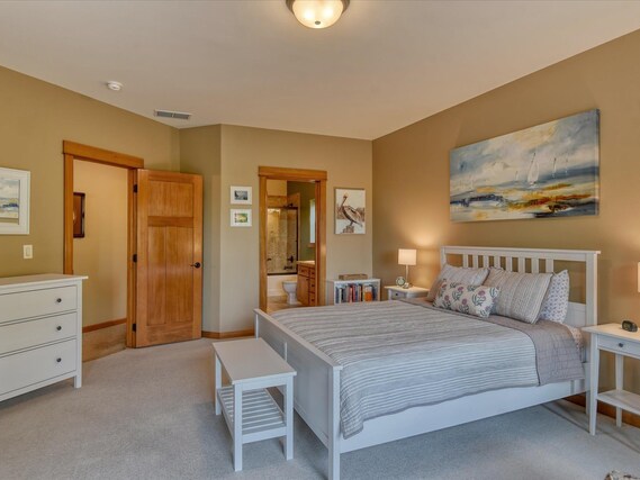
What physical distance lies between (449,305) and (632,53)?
2.22m

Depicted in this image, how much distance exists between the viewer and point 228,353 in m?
2.52

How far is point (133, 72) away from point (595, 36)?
11.8 ft

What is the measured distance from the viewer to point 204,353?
13.3 ft

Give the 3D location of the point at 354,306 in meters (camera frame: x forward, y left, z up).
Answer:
(3.41, -0.32, -0.61)

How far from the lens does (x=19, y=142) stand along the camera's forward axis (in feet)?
10.6

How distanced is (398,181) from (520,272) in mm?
2230

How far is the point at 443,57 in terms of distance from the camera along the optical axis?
294 cm

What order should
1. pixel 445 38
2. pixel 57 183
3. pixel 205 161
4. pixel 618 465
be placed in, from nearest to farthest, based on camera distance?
pixel 618 465
pixel 445 38
pixel 57 183
pixel 205 161

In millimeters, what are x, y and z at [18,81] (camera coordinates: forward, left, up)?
(3203, 2626, 1381)

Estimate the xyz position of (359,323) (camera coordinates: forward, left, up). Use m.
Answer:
(2.78, -0.29, -0.62)

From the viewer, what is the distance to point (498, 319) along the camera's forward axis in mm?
2842

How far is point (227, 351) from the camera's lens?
2.57 meters

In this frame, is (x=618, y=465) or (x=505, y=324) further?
(x=505, y=324)

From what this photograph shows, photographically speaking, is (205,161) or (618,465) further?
(205,161)

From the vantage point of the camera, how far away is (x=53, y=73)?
10.6ft

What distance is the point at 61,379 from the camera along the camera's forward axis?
3.00 m

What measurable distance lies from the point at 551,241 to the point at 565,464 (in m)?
1.69

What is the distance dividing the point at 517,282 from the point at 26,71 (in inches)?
177

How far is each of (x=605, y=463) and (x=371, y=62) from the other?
310 centimetres

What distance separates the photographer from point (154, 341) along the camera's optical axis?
14.2ft

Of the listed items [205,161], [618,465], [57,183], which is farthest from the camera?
[205,161]
